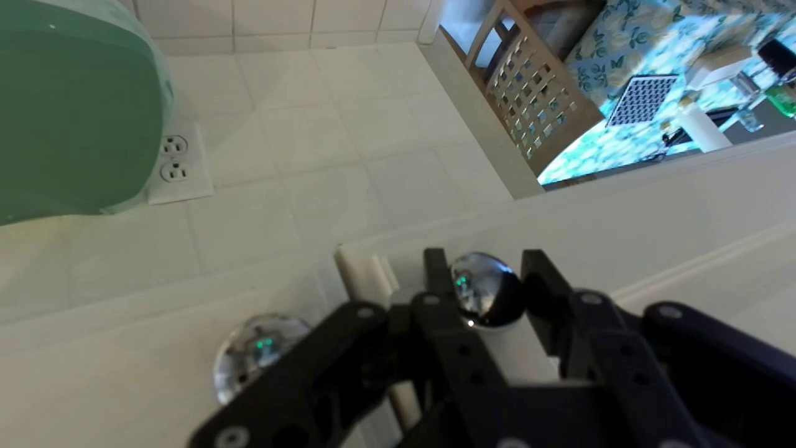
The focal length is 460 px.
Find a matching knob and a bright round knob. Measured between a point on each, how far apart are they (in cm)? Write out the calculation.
Matching knob: pixel (255, 354), depth ≈ 13.1 cm
Bright round knob: pixel (482, 291), depth ≈ 16.6 cm
Difference in the image plane ≈ 7.3 cm
Depth difference = 16.6 - 13.1 = 3.5 cm
Total distance = sqrt(difference in the image plane^2 + depth difference^2) = sqrt(7.3^2 + 3.5^2) = 8.1 cm
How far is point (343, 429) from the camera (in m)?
0.108
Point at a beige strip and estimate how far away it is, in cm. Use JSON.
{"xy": [354, 274], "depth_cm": 17.1}
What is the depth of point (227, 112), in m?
0.567
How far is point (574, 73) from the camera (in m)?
1.661
